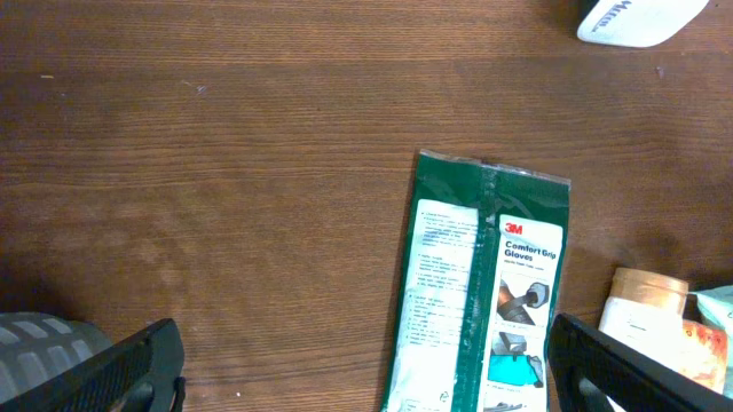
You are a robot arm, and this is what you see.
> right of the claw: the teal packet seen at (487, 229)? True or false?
true
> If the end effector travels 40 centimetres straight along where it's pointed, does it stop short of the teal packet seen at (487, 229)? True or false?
false
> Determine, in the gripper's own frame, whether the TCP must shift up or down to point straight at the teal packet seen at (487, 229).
down
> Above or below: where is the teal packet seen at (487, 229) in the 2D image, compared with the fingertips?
above
